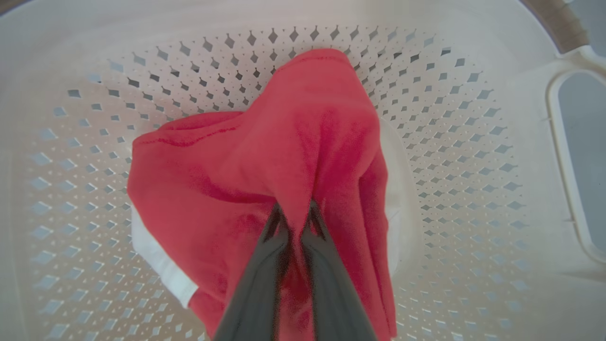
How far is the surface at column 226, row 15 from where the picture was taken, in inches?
4.9 in

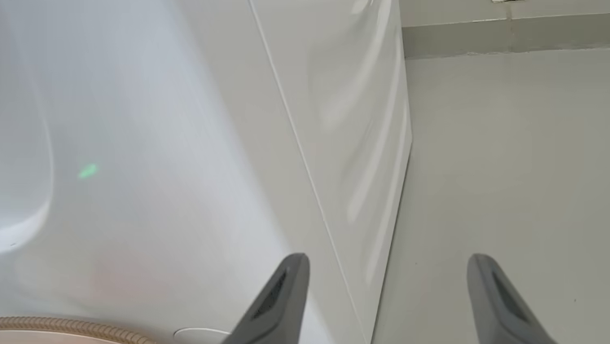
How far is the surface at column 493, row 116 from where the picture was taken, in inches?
28.5 in

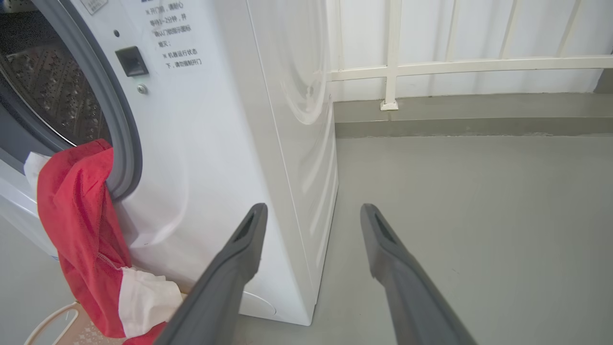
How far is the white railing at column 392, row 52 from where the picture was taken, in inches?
37.0 in

